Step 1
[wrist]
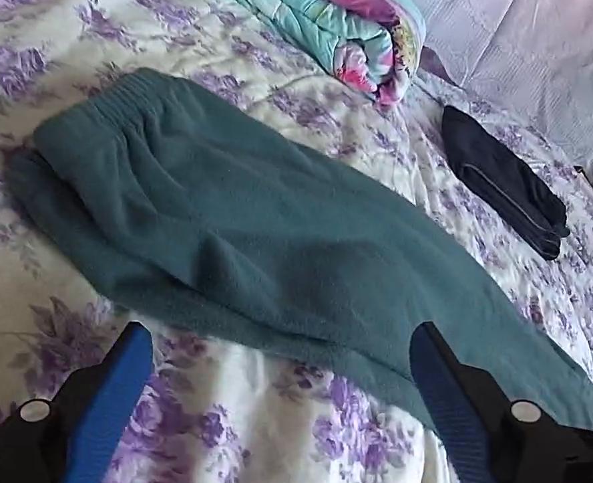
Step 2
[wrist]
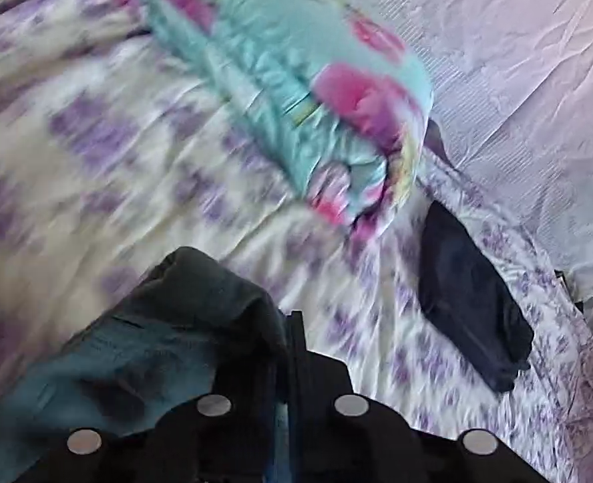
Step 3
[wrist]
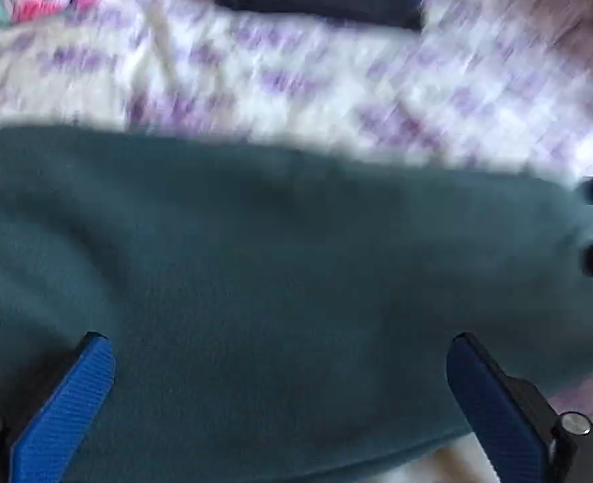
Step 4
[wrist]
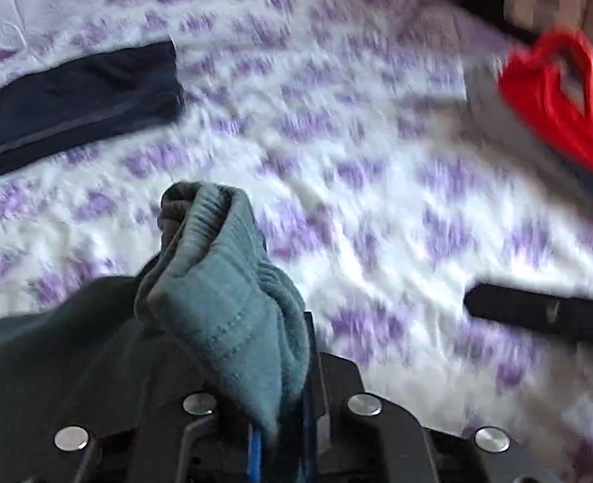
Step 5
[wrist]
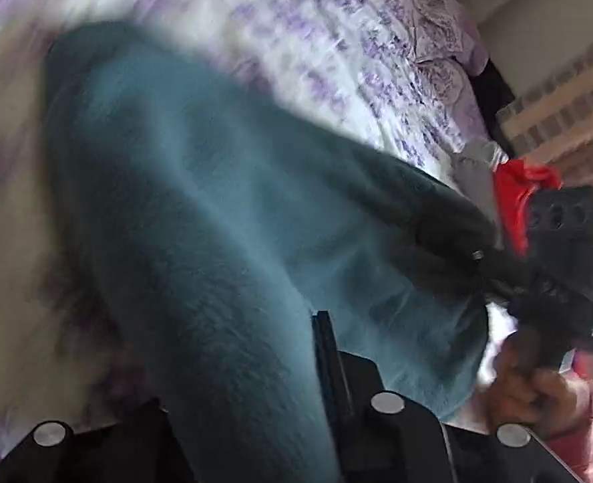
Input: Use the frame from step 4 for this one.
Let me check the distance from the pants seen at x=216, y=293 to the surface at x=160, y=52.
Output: The distance from the pants seen at x=216, y=293 to the surface at x=160, y=52 is 458 millimetres.
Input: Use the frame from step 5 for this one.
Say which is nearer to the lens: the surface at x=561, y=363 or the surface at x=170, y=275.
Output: Looking at the surface at x=561, y=363 and the surface at x=170, y=275, what sits nearer the lens is the surface at x=170, y=275.
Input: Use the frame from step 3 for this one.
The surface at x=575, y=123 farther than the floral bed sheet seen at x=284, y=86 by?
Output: The extra depth of the surface at x=575, y=123 over the floral bed sheet seen at x=284, y=86 is 111 millimetres.
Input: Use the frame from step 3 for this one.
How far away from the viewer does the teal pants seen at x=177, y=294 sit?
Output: Seen from the camera, the teal pants seen at x=177, y=294 lie at a depth of 136 millimetres.
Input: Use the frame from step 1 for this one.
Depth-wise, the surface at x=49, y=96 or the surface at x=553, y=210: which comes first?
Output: Out of the surface at x=49, y=96 and the surface at x=553, y=210, closest to the camera is the surface at x=49, y=96.
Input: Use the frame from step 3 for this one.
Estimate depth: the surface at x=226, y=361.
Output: Looking through the camera, the surface at x=226, y=361 is about 127 millimetres away.
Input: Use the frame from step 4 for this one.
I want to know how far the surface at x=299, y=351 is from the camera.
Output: The depth at the surface at x=299, y=351 is 91 millimetres.
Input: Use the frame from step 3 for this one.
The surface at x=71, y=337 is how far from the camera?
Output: Seen from the camera, the surface at x=71, y=337 lies at a depth of 108 millimetres.
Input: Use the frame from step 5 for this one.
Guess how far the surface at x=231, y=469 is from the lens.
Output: The range from the camera to the surface at x=231, y=469 is 64 millimetres.
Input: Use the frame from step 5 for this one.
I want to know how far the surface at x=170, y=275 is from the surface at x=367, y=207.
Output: The Euclidean distance from the surface at x=170, y=275 to the surface at x=367, y=207 measures 136 millimetres.
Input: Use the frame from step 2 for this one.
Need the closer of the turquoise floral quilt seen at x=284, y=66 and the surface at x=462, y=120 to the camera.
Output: Of the turquoise floral quilt seen at x=284, y=66 and the surface at x=462, y=120, the shallower in depth is the turquoise floral quilt seen at x=284, y=66.
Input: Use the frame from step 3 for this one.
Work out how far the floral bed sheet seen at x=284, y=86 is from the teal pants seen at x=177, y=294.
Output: The distance separating the floral bed sheet seen at x=284, y=86 and the teal pants seen at x=177, y=294 is roughly 192 millimetres.
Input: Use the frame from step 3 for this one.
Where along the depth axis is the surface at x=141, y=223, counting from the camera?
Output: Looking through the camera, the surface at x=141, y=223 is about 150 millimetres away.
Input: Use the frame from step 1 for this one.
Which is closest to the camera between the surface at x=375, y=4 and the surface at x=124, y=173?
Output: Between the surface at x=375, y=4 and the surface at x=124, y=173, the one closer to the camera is the surface at x=124, y=173.
